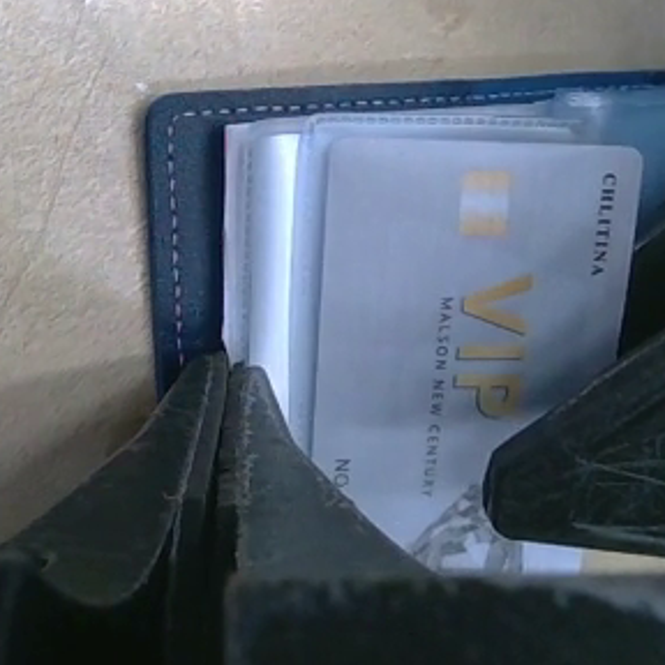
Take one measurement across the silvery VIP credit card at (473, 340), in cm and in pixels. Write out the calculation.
Real size ≈ 6.5 cm
Opposite edges: (464, 492), (485, 144)
Apparent size = √((485 - 464)² + (492 - 144)²) = 349 px
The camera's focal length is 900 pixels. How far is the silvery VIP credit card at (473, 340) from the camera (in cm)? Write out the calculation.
Distance from the camera = focal length × real size / apparent size = 900 × 6.5 / 349 = 16.8 cm
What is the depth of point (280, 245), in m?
0.15
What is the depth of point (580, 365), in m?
0.16
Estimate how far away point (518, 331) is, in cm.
15.9
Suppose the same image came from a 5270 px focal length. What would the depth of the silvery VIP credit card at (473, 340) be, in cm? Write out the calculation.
Distance from the camera = focal length × real size / apparent size = 5270 × 6.5 / 349 = 98.2 cm
